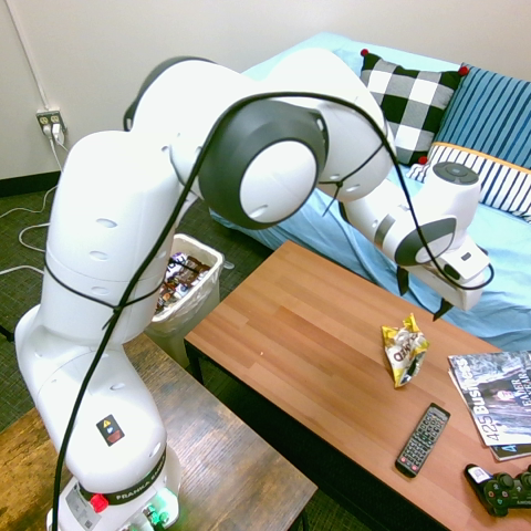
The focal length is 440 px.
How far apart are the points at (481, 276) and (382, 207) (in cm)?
22.5
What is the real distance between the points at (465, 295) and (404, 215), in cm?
20.8
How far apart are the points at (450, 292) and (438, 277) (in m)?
0.03
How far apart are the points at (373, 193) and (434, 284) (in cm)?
23.8
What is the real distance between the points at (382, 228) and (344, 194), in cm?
18.6
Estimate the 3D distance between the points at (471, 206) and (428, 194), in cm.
7.7
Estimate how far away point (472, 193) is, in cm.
64.4
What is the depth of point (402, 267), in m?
0.88
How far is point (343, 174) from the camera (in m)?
0.47
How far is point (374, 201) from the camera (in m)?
0.68
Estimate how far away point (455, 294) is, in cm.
76.7
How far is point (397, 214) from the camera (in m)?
0.65
